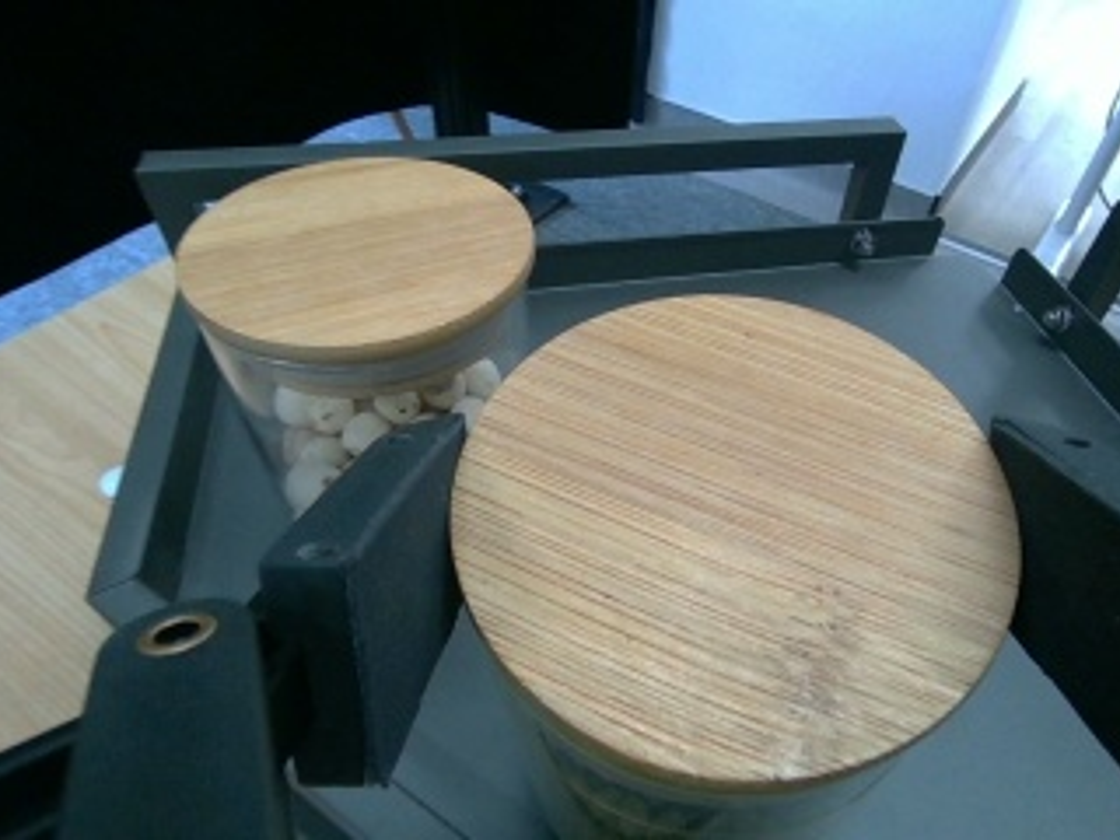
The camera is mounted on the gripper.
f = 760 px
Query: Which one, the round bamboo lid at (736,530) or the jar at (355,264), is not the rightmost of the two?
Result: The jar.
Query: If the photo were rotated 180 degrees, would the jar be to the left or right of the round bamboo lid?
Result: Right.
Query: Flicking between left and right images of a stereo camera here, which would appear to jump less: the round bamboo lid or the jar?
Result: The jar.
